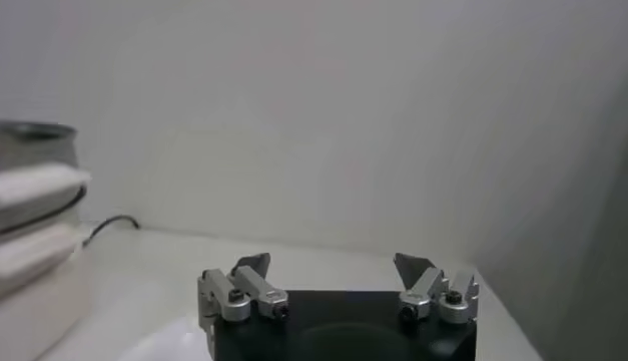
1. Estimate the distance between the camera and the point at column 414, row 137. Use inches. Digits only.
22.1
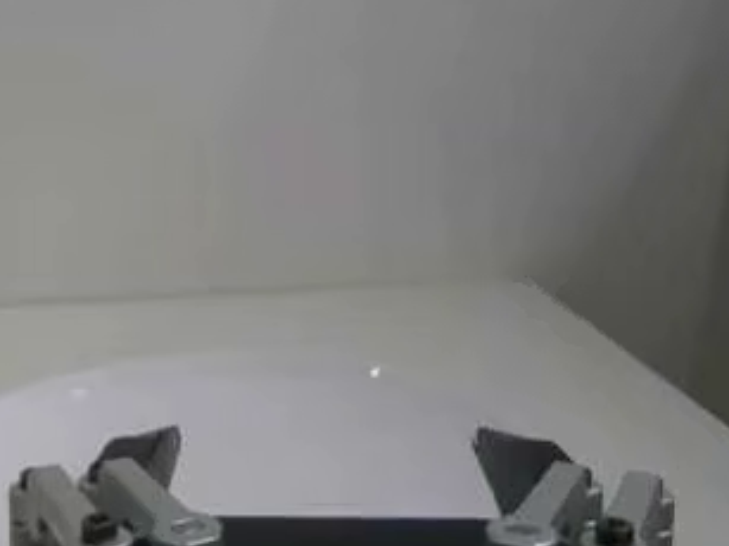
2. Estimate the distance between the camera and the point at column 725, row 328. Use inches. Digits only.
32.0
